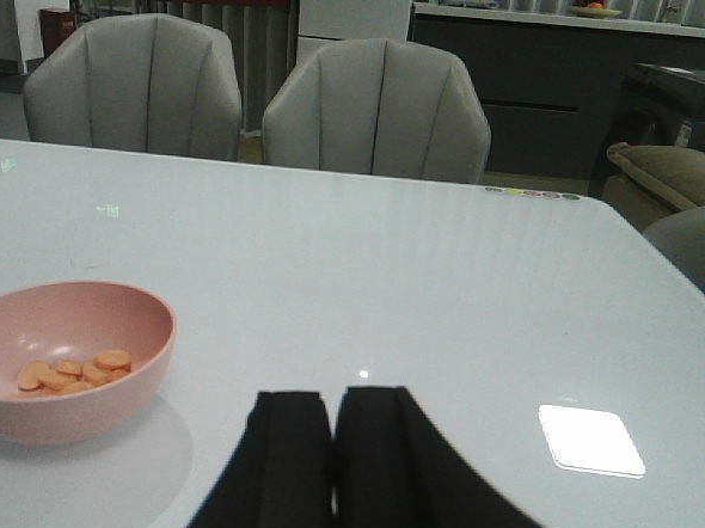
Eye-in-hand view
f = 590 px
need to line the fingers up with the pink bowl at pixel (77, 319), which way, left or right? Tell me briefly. Left, no doubt.
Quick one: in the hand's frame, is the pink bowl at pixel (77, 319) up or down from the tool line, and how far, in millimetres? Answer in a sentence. Move the gripper 105 mm down.
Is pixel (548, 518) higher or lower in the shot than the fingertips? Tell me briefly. In the shot, pixel (548, 518) appears lower than the fingertips.
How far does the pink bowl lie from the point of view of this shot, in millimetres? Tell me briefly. About 415 mm.
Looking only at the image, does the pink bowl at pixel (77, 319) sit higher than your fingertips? Yes.
